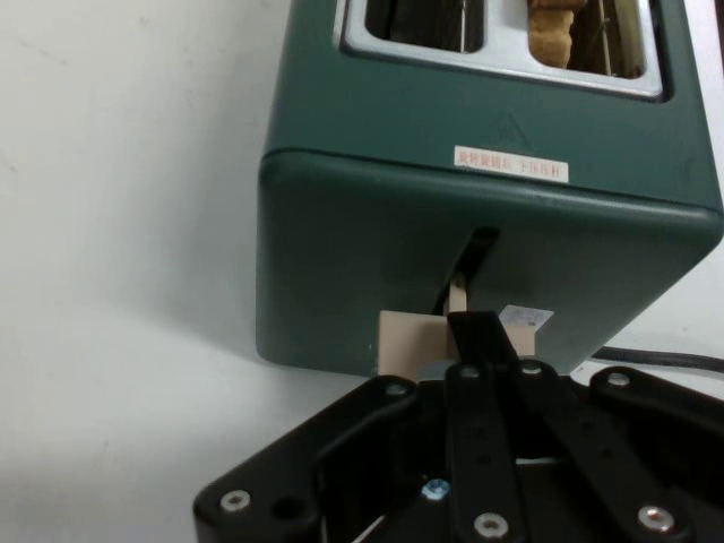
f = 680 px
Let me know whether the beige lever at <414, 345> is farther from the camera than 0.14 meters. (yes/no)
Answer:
yes
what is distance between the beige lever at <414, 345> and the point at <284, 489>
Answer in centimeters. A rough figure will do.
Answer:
10 centimeters
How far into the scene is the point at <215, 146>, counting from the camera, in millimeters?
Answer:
357 millimeters
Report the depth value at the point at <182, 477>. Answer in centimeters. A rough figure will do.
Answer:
28 centimeters
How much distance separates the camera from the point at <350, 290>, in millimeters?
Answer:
224 millimeters
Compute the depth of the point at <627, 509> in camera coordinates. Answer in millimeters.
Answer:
96 millimeters
